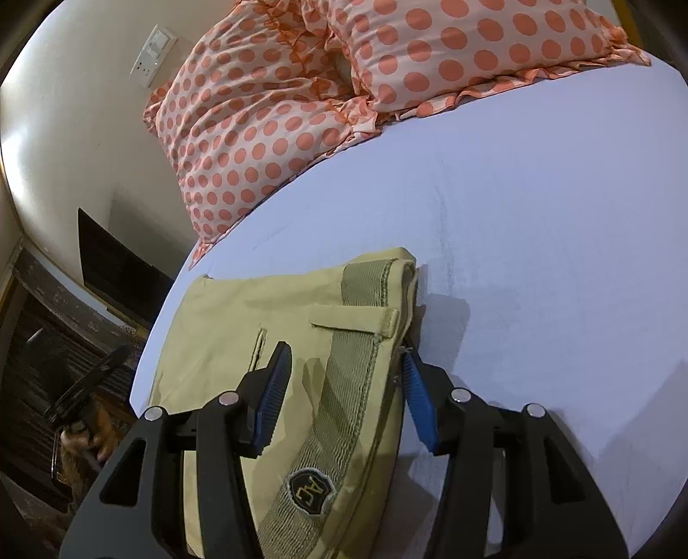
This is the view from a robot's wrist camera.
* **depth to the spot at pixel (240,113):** 37.9cm
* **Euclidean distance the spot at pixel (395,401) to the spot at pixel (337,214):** 17.7cm
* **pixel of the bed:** (538,241)
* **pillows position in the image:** (275,116)
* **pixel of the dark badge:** (311,488)
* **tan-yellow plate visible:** N
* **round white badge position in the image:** not found
